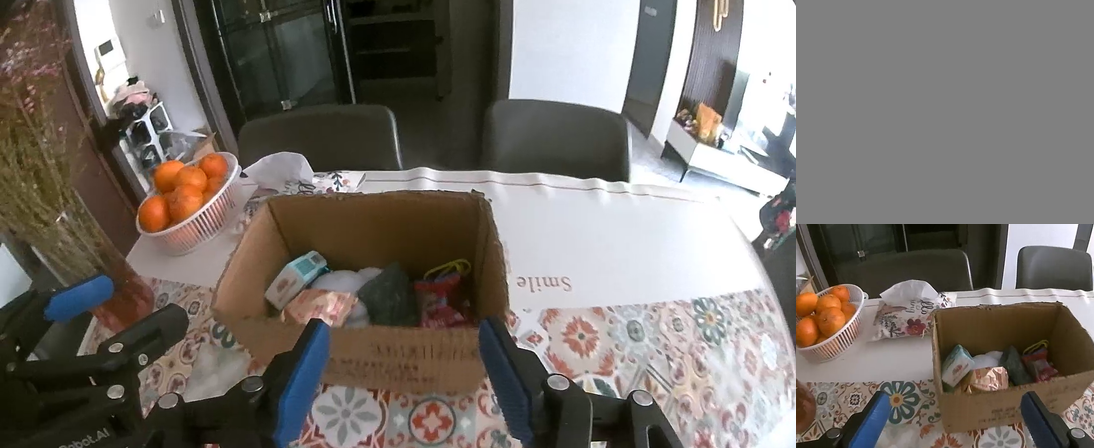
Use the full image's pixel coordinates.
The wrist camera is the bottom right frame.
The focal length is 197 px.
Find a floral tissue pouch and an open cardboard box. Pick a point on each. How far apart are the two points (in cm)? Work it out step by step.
Floral tissue pouch: pixel (907, 315), depth ≈ 44.0 cm
Open cardboard box: pixel (989, 412), depth ≈ 25.1 cm
Offset in the image plane ≈ 21.8 cm
Depth offset = 44.0 - 25.1 = 18.9 cm
Total distance = √(offset in the image plane² + depth offset²) = √(21.8² + 18.9²) = 28.9 cm
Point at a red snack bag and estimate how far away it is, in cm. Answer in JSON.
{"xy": [1038, 368], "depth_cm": 33.2}
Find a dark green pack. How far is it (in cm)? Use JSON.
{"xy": [1015, 365], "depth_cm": 31.6}
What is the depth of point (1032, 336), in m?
0.36
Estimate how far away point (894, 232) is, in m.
1.23
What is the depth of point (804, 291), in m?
1.22
